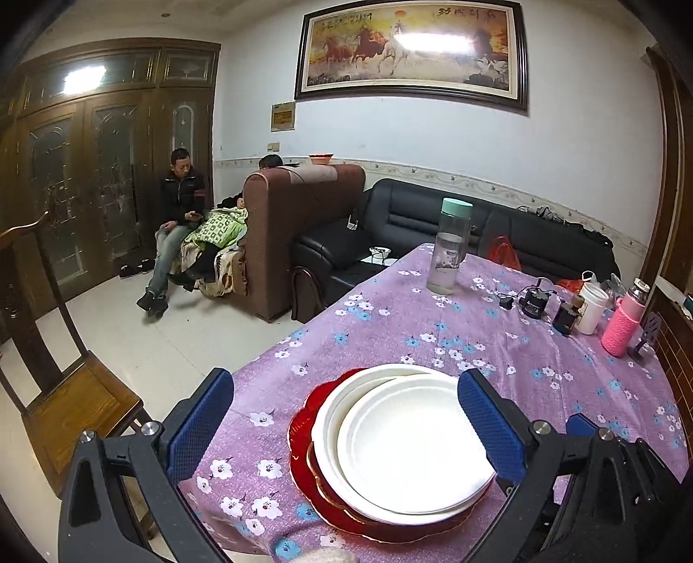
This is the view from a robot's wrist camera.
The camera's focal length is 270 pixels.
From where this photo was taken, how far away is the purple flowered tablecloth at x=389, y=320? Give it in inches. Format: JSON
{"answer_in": 18.3}
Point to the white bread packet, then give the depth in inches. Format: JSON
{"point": null, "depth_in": null}
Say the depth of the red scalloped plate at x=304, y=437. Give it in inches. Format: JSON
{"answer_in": 8.5}
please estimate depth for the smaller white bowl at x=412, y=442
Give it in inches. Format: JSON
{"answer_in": 7.5}
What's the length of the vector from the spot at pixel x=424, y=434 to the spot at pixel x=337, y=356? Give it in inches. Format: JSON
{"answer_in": 7.8}
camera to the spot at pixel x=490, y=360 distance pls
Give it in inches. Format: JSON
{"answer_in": 15.2}
